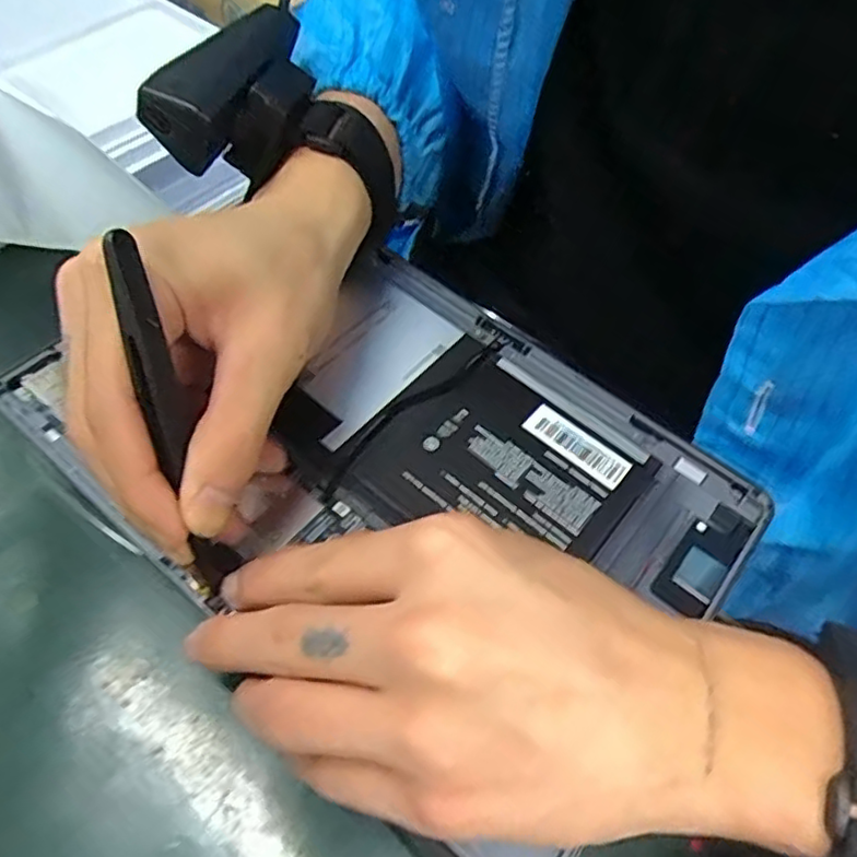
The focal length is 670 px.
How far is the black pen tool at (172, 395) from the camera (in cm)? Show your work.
Opposite edges: (107, 233), (223, 581)
Actual span parallel to the image plane ≈ 11.1 cm
Span in pixels = √((223 − 107)² + (581 − 233)²) = 367 px
Depth = focal length × actual span / span in pixels = 670 × 11.1 / 367 = 20.3 cm
